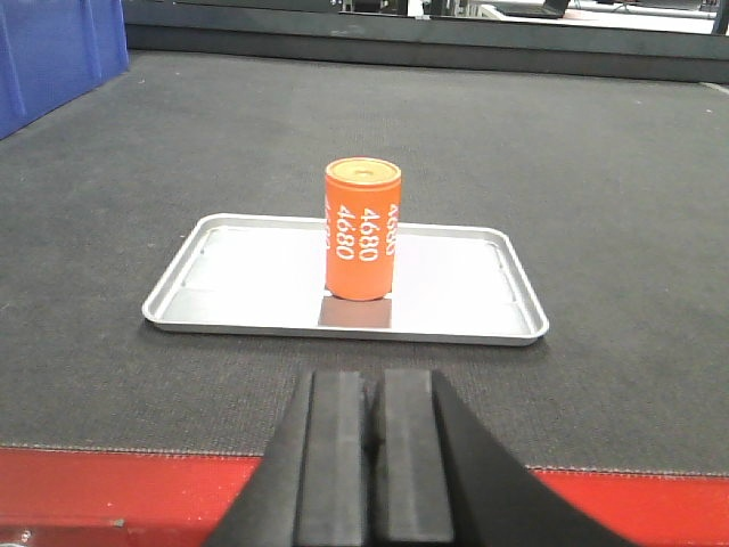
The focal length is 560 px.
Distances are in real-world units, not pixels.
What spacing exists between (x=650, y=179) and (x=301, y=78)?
537mm

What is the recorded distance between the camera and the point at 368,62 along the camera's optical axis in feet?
3.306

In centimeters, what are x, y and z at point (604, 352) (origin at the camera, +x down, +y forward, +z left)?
(5.9, 33.6, -14.1)

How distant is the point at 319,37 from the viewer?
39.05 inches

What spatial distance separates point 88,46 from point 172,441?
0.652 metres

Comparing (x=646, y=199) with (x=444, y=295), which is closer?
(x=444, y=295)

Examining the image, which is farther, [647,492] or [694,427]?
[694,427]

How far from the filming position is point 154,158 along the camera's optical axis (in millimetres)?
564

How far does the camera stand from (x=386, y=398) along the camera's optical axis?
10.1cm

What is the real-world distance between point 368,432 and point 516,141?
2.076 ft

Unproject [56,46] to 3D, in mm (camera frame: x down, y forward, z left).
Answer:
(-242, 662, 359)

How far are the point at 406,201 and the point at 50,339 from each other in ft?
0.997

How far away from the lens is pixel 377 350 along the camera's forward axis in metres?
0.324

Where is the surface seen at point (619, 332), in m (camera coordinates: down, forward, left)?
(0.049, 0.354, -0.158)

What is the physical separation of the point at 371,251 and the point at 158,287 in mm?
134

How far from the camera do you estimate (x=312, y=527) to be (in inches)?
2.85

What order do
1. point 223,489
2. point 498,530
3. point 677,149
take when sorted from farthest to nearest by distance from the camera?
point 677,149 → point 223,489 → point 498,530

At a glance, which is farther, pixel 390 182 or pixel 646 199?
pixel 646 199

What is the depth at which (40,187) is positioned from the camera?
19.32 inches

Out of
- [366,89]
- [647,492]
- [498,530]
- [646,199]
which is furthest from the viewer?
[366,89]

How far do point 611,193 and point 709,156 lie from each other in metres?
0.200

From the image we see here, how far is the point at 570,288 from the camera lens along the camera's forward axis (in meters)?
0.395

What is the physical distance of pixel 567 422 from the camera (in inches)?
11.25
